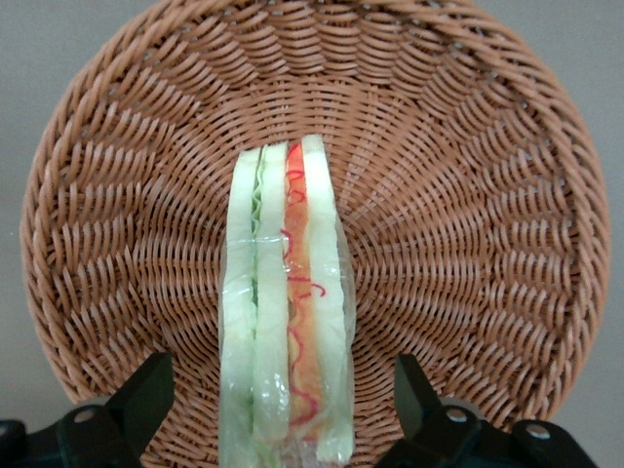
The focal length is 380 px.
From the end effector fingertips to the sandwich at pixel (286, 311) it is 32 mm.
